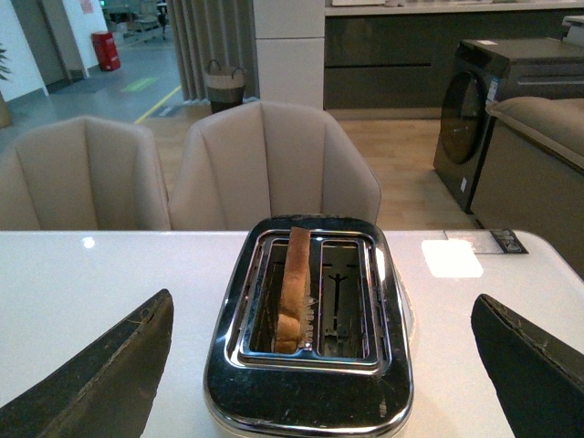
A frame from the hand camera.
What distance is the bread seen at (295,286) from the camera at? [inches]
Roughly 11.4 inches.
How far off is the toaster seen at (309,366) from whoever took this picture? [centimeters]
The depth is 25.8 centimeters.
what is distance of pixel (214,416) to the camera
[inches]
Maybe 9.4 inches.
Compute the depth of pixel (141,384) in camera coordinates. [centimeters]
Depth: 8.3 centimeters.
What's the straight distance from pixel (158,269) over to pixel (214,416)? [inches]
17.9 inches or so.
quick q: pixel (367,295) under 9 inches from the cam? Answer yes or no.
no
